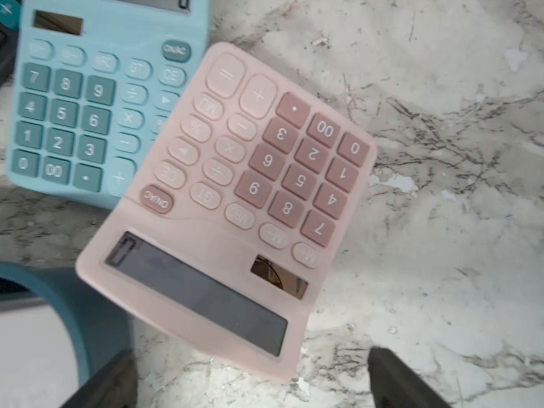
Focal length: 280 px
Q1. With x set to the light blue calculator near [114, 23]'s center column, would img[:, :x] contain the pink calculator near [214, 246]'s center?
A1. No.

Q2. If the light blue calculator near [114, 23] and the pink calculator near [214, 246] exchange spots in this image, where does the light blue calculator near [114, 23] sit relative to the pink calculator near [214, 246], right or left?
A2. Right.

Q3. Rotating the picture 90 degrees counterclockwise, which would sit farther right, the light blue calculator near [114, 23] or the pink calculator near [214, 246]?
A3. The pink calculator.

